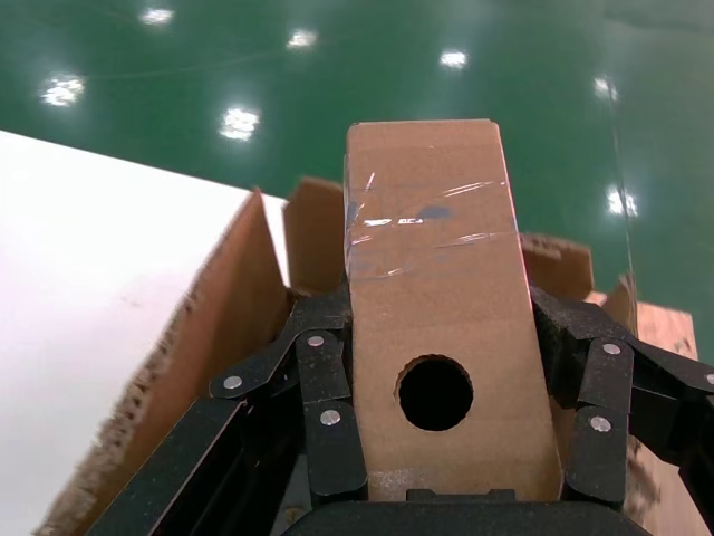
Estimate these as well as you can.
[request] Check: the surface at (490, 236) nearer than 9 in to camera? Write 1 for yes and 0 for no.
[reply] 1
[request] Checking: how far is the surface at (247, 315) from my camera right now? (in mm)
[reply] ~422 mm
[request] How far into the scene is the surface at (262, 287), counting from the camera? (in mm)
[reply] ~447 mm
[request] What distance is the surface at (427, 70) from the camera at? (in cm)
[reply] ~75.0 cm
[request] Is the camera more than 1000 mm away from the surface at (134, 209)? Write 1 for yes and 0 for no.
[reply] 0
